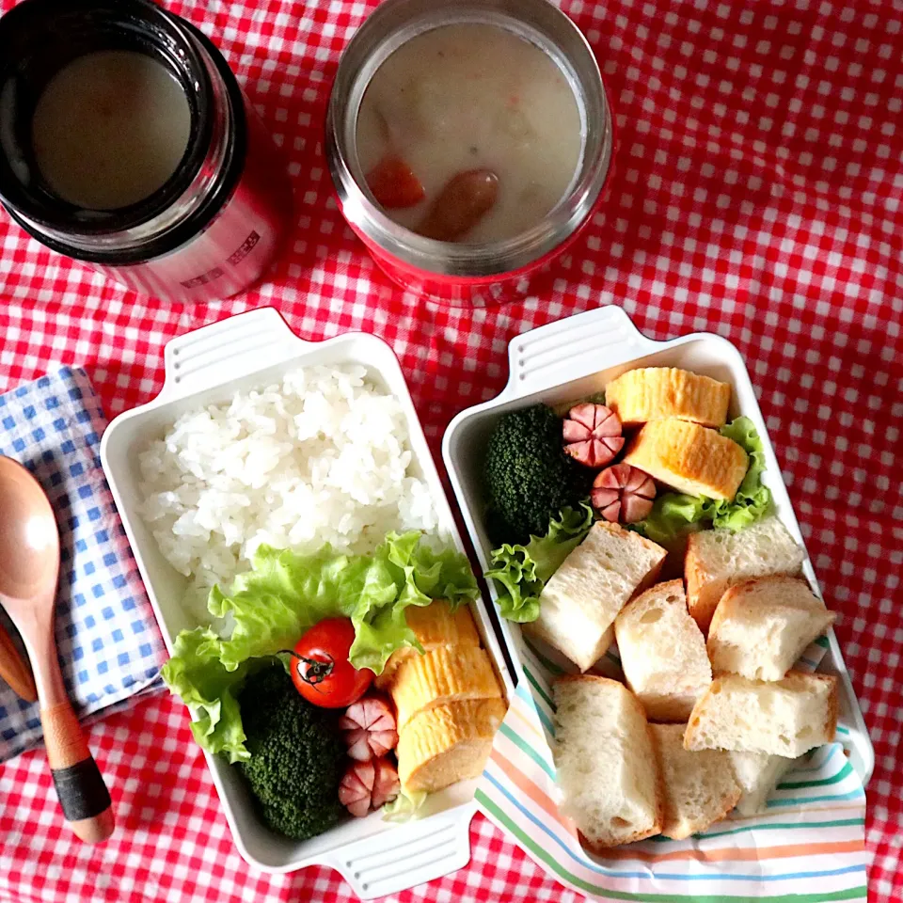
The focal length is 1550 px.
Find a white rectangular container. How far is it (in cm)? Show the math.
Position in the image: (218, 383)
Opposite edges: (213, 326), (378, 895)
Size in pixels = √((378 - 213)² + (895 - 326)²) = 592 px
Real size ≈ 21.1 cm
Distance from the camera = focal length · real size / size in pixels = 1550 · 21.1 / 592 = 55.2 cm
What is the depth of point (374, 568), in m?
0.53
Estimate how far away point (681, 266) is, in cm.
58.6
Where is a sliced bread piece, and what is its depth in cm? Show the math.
Position in the image: (606, 761)
Opposite edges: (585, 674), (625, 842)
Size in pixels = √((625 - 585)² + (842 - 674)²) = 173 px
Real size ≈ 6.0 cm
Distance from the camera = focal length · real size / size in pixels = 1550 · 6.0 / 173 = 53.8 cm
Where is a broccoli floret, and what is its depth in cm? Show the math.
Position in the image: (291, 755)
Opposite edges: (266, 669), (311, 836)
Size in pixels = √((311 - 266)² + (836 - 669)²) = 173 px
Real size ≈ 6.1 cm
Distance from the camera = focal length · real size / size in pixels = 1550 · 6.1 / 173 = 54.7 cm
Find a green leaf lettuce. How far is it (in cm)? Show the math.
Position in the image: (301, 608)
Opposite edges: (168, 687), (453, 551)
Size in pixels = √((453 - 168)² + (687 - 551)²) = 316 px
Real size ≈ 10.9 cm
Distance from the camera = focal length · real size / size in pixels = 1550 · 10.9 / 316 = 53.5 cm
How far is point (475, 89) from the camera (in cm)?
53.2
